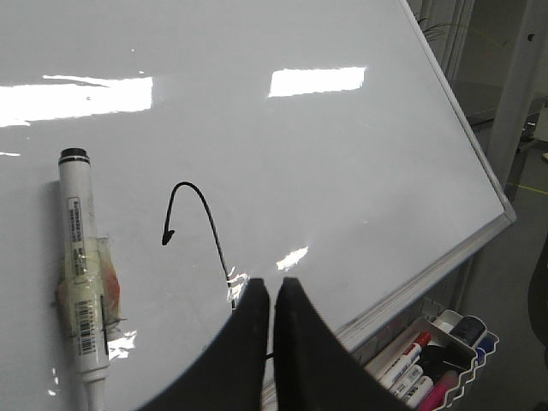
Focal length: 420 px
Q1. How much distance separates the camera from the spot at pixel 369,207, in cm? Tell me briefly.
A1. The spot at pixel 369,207 has a depth from the camera of 42.0 cm.

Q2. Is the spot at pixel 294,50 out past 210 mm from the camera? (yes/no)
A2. yes

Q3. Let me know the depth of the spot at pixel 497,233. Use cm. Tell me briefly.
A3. The distance between the lens and the spot at pixel 497,233 is 56.9 cm.

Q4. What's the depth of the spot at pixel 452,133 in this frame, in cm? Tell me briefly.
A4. From where the picture was taken, the spot at pixel 452,133 is about 60.2 cm away.

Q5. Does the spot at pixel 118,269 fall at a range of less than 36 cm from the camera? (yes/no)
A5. yes

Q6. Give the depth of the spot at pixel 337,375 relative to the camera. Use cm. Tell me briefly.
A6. The spot at pixel 337,375 sits 7.1 cm from the camera.

